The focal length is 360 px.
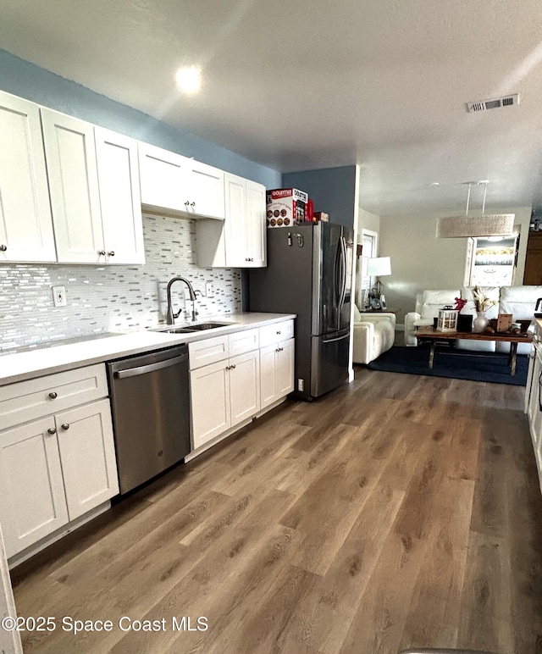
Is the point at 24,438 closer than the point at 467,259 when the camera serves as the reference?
Yes

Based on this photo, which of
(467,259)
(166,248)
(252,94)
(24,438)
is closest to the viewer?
(24,438)

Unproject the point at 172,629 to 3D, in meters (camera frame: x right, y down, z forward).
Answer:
(-0.36, 1.11, 1.31)

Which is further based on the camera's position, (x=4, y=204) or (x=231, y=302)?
(x=231, y=302)

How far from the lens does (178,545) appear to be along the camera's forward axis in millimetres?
1709

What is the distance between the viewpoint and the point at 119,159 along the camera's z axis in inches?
82.7

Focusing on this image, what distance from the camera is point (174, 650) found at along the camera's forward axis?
1.24 m

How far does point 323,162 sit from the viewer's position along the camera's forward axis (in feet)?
12.0

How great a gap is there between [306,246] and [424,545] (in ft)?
7.92

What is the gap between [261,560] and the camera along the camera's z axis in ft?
5.31

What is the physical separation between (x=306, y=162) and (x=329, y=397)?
2420 mm

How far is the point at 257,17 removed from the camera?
5.09 feet

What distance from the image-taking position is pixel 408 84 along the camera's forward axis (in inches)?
83.1

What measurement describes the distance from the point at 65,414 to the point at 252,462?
1.26 meters

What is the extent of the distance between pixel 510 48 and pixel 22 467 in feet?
9.71

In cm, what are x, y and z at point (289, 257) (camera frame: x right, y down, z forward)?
(17, -67, 341)

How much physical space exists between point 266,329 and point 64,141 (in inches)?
73.7

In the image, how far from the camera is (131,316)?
2.55 metres

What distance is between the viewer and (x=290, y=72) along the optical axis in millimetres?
1988

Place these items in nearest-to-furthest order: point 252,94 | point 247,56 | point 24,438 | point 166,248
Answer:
point 24,438 < point 247,56 < point 252,94 < point 166,248

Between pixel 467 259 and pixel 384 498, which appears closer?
pixel 384 498

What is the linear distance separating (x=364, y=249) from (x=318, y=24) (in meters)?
5.48

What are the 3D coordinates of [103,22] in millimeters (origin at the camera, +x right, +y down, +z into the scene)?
(-738, -1343, 1578)
